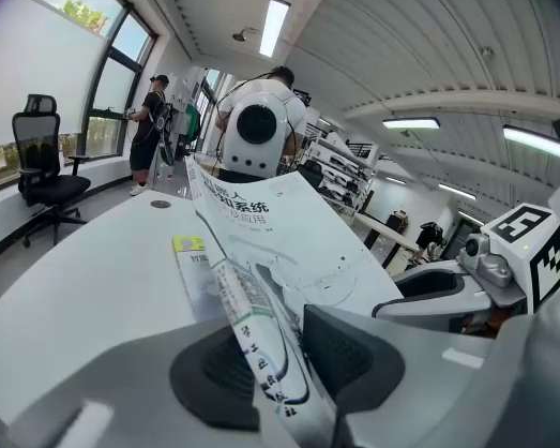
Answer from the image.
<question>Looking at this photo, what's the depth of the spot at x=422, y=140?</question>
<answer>100.5 in.</answer>
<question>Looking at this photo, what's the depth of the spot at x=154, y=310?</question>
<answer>6.0 in.</answer>
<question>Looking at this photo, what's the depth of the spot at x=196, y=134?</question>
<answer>147.2 in.</answer>
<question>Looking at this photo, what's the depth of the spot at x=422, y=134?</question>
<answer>96.3 in.</answer>
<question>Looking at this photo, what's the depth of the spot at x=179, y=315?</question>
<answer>6.3 in.</answer>
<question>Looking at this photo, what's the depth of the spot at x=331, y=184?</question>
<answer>153.4 in.</answer>
